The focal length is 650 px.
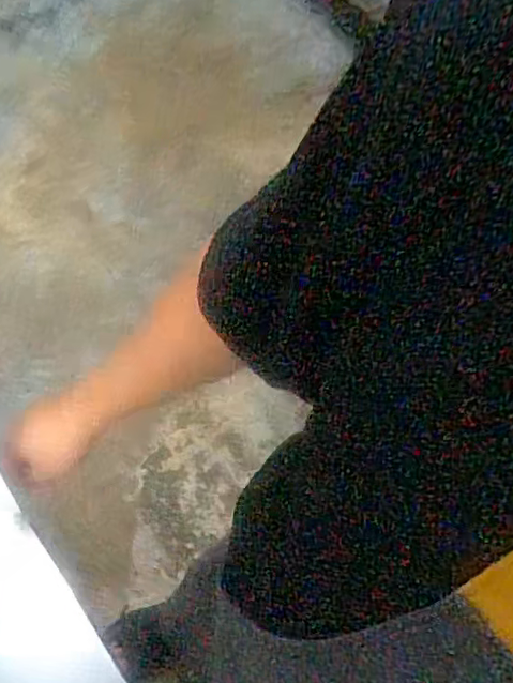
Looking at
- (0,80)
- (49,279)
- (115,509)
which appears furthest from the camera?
(0,80)

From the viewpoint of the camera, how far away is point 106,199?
1754mm

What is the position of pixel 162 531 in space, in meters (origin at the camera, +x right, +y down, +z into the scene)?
(-0.214, 0.419, 1.352)

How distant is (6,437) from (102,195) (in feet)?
2.358

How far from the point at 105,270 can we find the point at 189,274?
8.71 inches

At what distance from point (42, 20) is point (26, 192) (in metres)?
0.556

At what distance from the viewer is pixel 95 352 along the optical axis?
1584 millimetres

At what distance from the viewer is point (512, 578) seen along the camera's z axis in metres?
0.215

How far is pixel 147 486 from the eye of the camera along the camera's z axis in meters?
1.402

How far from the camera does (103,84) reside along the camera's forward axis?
6.439 ft

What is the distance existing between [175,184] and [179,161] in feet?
0.230

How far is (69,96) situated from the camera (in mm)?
1905

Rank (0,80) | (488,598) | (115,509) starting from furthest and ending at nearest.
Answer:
1. (0,80)
2. (115,509)
3. (488,598)

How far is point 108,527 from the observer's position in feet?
4.347

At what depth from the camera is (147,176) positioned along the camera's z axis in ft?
5.910

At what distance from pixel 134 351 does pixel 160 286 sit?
7.75 inches

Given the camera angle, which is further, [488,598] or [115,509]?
[115,509]

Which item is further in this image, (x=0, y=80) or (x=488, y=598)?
(x=0, y=80)

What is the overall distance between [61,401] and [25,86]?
3.096 ft

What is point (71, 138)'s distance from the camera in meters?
1.809

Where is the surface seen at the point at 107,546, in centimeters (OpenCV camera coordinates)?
(-32.5, 44.2, 130.3)

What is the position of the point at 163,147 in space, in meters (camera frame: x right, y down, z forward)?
(-0.278, -0.512, 1.842)

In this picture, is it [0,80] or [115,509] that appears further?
[0,80]
